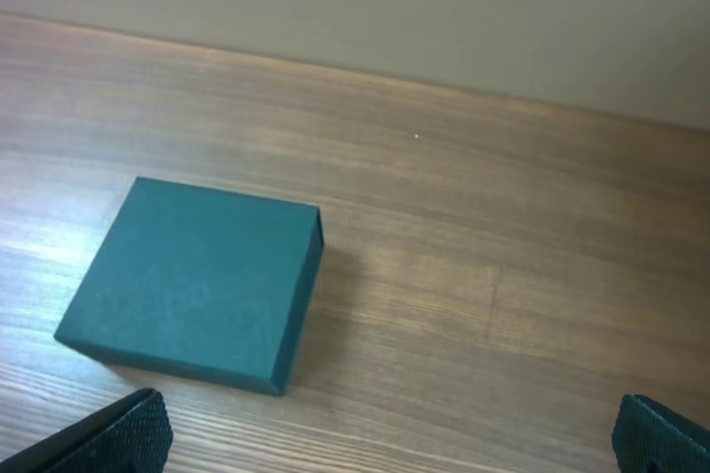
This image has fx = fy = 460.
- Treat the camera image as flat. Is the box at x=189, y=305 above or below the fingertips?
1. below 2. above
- 2
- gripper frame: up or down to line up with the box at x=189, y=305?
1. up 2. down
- 2
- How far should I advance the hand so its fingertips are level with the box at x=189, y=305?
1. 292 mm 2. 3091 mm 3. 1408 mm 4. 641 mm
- 1
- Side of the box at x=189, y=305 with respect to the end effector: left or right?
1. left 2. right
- 1
